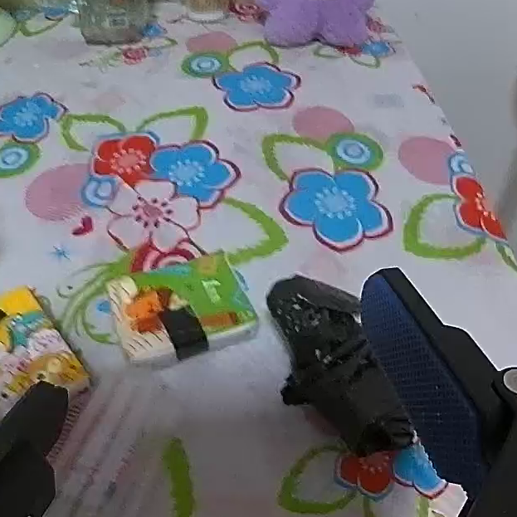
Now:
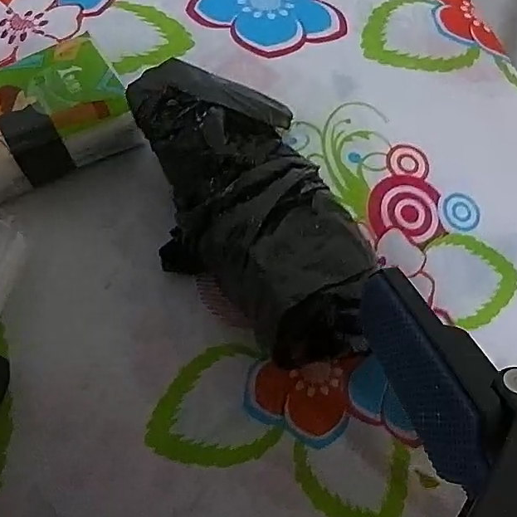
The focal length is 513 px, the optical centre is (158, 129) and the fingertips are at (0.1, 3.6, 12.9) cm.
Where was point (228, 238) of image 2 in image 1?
[329, 386]
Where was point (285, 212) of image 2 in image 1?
[364, 370]
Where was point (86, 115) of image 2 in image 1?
[224, 321]
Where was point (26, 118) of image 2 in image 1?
[181, 318]
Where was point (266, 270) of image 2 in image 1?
[354, 404]
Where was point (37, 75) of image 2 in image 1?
[187, 283]
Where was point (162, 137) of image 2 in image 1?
[291, 329]
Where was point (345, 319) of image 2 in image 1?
[397, 429]
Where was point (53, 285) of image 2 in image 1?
[210, 414]
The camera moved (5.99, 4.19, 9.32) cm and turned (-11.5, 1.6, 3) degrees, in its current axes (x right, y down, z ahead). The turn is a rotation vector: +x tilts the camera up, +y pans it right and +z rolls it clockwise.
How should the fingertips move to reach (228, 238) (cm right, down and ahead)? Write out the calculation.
Match in image 1: (329, 386)
Lens distortion: too large to triangulate
Depth: about 13.5 cm
Right of the camera = (x - centre x) * depth / focal length = (228 - 158) * 13.5 / 513 = 1.8 cm
Down from the camera = (y - centre y) * depth / focal length = (238 - 129) * 13.5 / 513 = 2.9 cm
Offset = (right, down, depth) - fingertips = (1.8, 2.9, 13.5) - (0.1, 3.6, 12.9) = (1.7, -0.7, 0.6) cm
Between the fingers? maybe
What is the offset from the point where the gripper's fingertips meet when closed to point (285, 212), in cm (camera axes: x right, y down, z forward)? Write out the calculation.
Match in image 1: (364, 370)
Lens distortion: too large to triangulate
Depth: about 13.5 cm
Right of the camera: about 3.5 cm
Down from the camera: about 2.2 cm
Offset = (right, down, depth) - fingertips = (3.5, 2.2, 13.5) - (0.1, 3.6, 12.9) = (3.4, -1.4, 0.6) cm
Between the fingers? maybe
